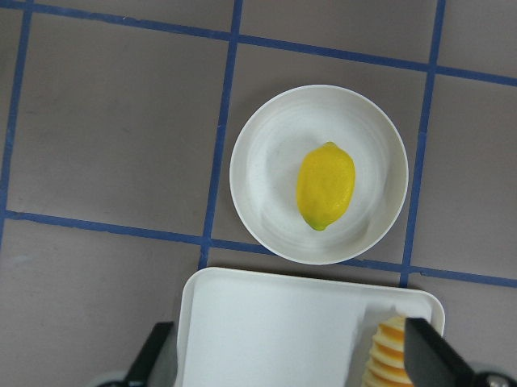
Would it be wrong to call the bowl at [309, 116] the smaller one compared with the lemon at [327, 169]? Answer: Yes.
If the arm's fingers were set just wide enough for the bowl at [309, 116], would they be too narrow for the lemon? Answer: No.
